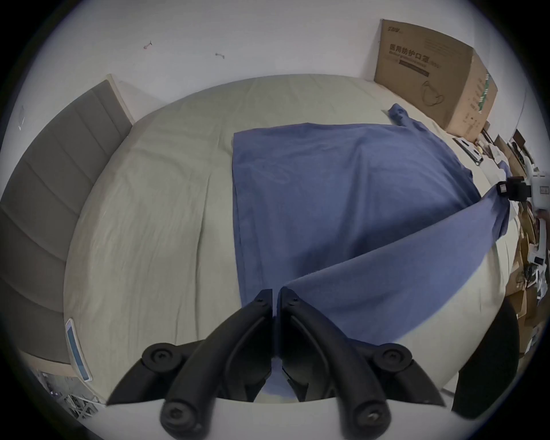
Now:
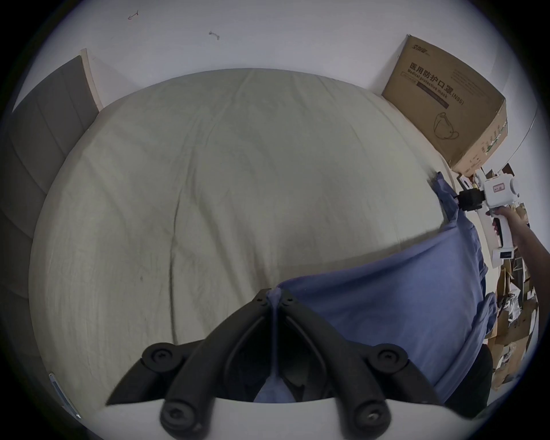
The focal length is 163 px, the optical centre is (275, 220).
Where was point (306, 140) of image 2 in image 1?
[292, 119]
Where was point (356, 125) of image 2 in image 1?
[336, 104]
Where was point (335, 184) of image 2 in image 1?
[310, 138]
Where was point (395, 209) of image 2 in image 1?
[360, 148]
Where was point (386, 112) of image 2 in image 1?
[373, 92]
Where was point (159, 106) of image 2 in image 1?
[190, 114]
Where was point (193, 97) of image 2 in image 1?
[214, 105]
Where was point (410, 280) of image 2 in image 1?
[375, 188]
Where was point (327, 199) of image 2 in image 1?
[303, 145]
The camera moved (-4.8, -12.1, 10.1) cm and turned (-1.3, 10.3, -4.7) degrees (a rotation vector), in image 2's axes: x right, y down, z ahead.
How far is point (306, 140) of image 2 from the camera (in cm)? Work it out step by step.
In image 1: (292, 119)
Lens distortion: too large to triangulate
Estimated depth ≈ 23.5 cm
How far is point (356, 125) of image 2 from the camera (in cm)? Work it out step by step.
In image 1: (336, 104)
Lens distortion: too large to triangulate
Estimated depth ≈ 30.2 cm
